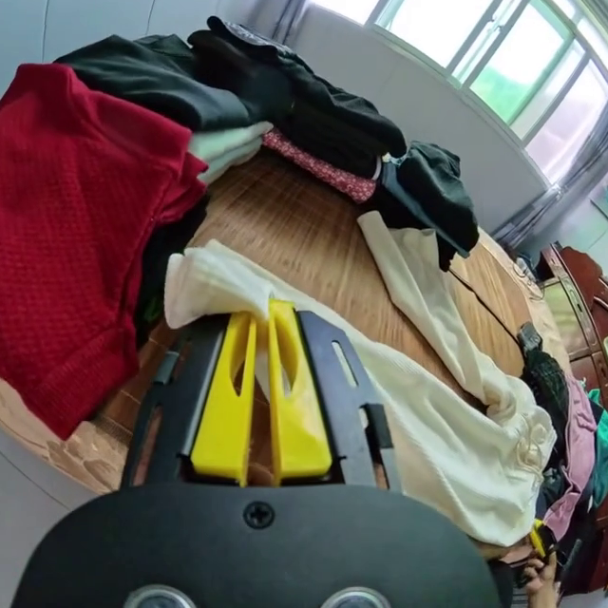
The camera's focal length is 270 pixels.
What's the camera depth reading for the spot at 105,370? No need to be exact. 0.14 m
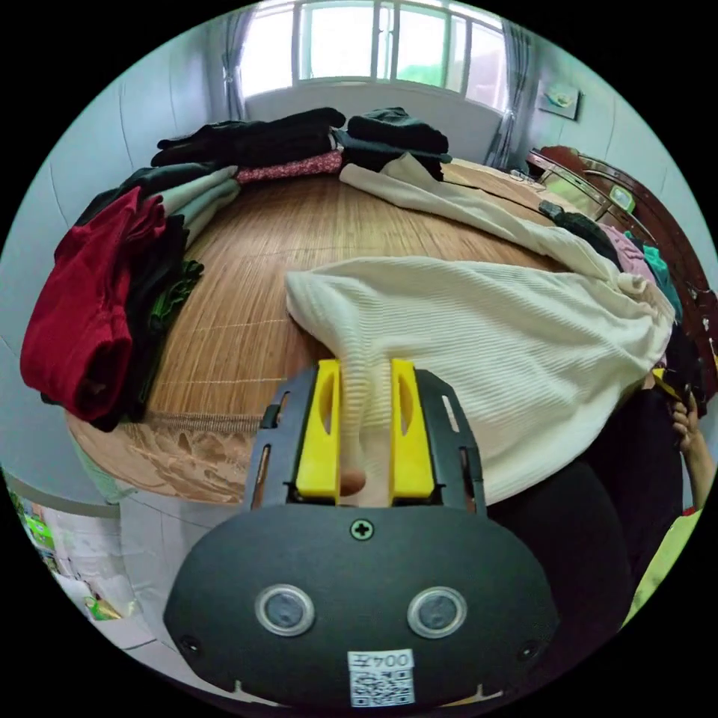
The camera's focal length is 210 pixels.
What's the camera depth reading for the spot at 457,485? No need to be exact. 0.06 m
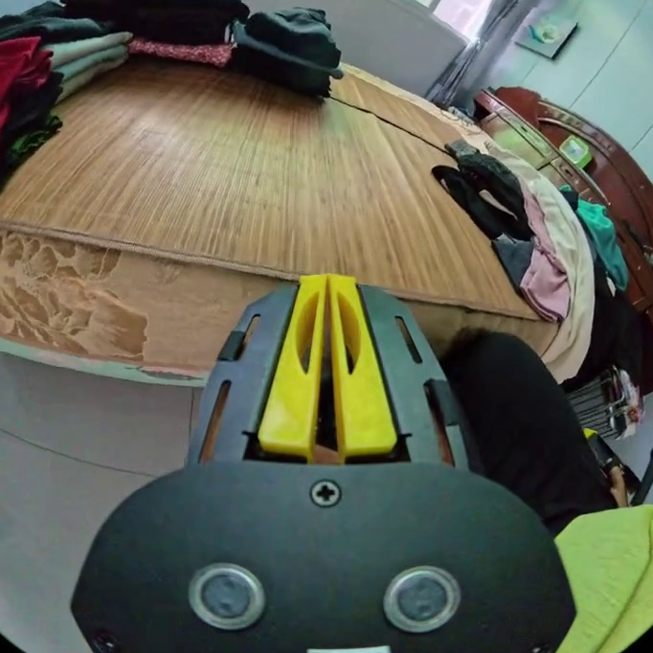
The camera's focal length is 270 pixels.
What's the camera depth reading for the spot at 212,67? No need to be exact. 0.45 m
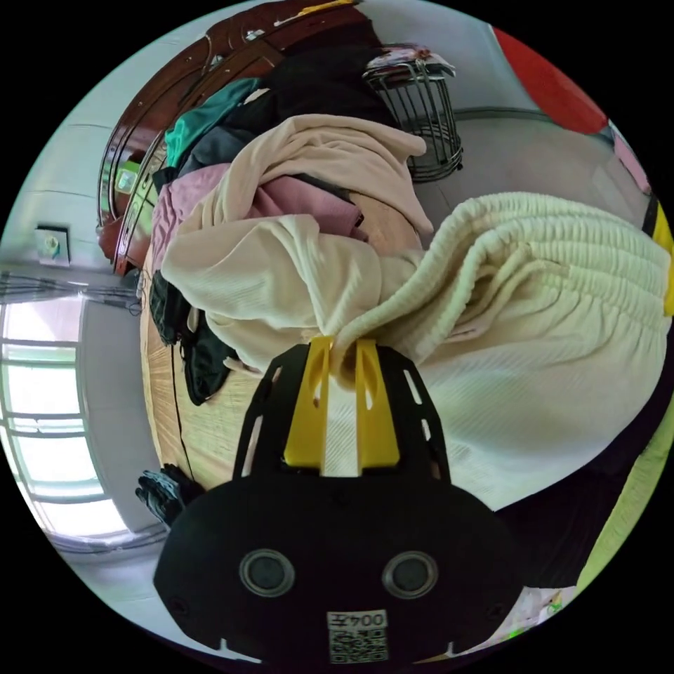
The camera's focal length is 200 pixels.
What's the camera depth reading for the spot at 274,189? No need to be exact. 0.27 m
